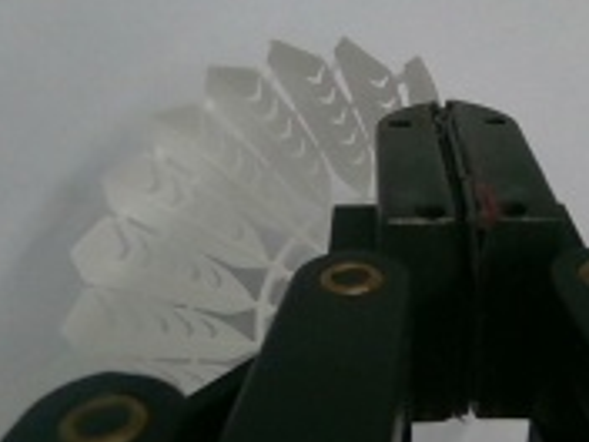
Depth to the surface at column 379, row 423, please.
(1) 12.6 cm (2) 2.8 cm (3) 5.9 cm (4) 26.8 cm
(3)
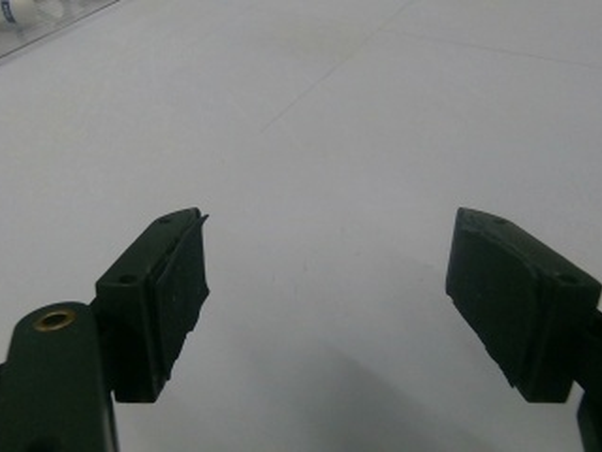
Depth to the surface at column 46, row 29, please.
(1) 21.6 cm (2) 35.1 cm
(2)
